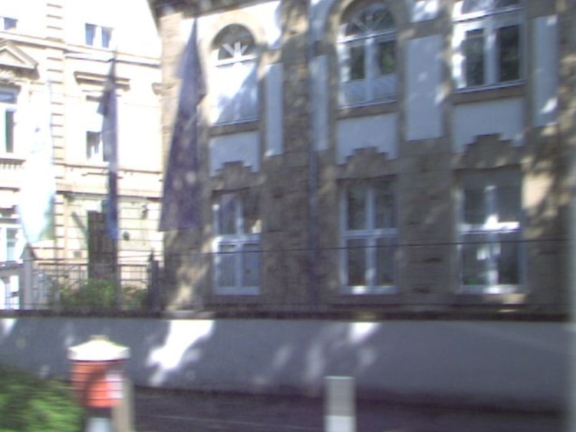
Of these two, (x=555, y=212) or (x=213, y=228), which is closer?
(x=555, y=212)

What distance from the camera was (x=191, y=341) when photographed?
9.81m

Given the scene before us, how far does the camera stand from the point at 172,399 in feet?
30.6

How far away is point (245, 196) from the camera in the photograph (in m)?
17.4

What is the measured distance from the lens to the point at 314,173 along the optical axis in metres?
15.9

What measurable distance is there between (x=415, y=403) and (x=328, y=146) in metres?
8.25

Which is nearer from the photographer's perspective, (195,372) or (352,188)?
(195,372)

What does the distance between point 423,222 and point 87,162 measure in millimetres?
14916

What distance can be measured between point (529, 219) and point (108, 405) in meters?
10.2

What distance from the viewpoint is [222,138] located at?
56.2 ft

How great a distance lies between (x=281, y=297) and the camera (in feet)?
52.6

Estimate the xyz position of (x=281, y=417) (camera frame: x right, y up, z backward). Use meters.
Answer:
(-0.06, -2.08, -7.95)

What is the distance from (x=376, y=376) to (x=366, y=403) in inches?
12.6

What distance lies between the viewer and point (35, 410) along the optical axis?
5.85m

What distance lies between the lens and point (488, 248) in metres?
14.4

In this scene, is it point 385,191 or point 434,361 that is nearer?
point 434,361

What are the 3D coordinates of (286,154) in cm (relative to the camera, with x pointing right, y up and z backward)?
(-5, 122, -1617)

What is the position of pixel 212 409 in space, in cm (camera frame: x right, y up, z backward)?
(-87, -216, -857)

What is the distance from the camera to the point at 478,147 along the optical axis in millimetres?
14350

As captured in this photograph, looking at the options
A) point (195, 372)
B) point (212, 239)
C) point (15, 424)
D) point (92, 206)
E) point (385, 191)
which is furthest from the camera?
point (92, 206)

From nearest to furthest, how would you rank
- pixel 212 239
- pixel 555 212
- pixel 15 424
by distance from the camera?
pixel 15 424 < pixel 555 212 < pixel 212 239

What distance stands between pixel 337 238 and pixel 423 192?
2.00 meters

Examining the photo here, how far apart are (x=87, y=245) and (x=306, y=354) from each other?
721 inches
